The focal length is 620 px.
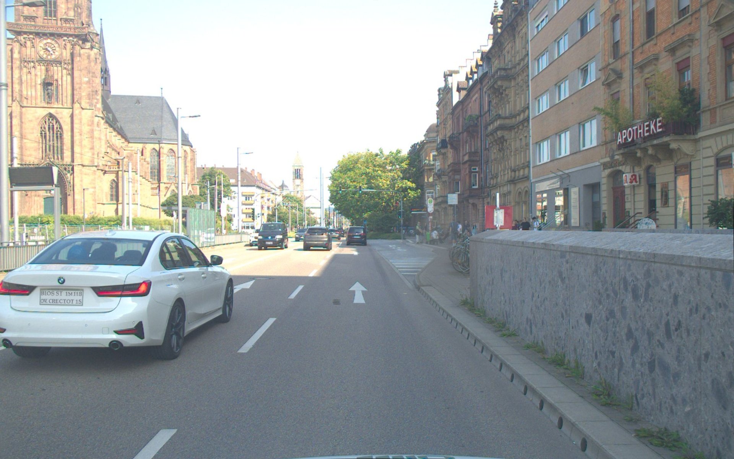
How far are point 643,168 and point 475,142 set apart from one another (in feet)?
124

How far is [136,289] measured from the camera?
241 inches

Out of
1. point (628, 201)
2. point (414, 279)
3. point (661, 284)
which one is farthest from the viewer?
point (628, 201)

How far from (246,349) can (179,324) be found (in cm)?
103

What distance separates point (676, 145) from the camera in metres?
24.0

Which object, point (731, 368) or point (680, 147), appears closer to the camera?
point (731, 368)

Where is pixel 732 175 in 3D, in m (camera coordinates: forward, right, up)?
(22.55, 13.12, 1.75)

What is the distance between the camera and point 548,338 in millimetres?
7082

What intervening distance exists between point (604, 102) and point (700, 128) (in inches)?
355

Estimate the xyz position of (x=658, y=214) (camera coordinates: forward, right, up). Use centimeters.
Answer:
(2708, 1252, 48)

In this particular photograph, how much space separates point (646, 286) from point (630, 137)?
24.7m

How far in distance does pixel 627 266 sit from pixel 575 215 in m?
33.6

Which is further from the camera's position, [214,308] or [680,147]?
[680,147]

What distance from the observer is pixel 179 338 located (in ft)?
24.1

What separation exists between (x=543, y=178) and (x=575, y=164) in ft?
20.8

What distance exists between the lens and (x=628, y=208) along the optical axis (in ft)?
97.9

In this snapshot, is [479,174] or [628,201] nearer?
[628,201]

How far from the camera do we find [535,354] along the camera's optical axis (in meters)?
7.07

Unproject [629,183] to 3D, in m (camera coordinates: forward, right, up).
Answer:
(28.56, 11.86, 1.86)

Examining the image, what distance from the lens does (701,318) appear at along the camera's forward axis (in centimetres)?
398

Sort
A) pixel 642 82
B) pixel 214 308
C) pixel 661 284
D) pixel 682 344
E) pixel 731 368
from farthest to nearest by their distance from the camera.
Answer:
pixel 642 82, pixel 214 308, pixel 661 284, pixel 682 344, pixel 731 368

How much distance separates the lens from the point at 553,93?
41117mm

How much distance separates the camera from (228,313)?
1068 cm
